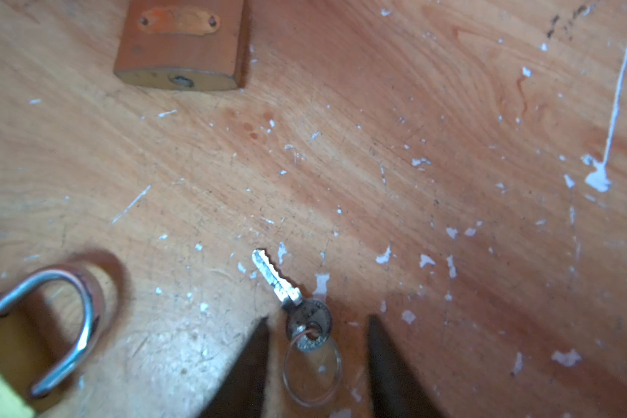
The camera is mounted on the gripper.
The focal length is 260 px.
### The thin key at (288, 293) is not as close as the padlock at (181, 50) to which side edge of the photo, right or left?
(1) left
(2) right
1

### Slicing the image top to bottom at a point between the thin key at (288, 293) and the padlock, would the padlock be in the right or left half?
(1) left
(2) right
1

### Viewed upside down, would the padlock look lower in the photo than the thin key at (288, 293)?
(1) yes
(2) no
1

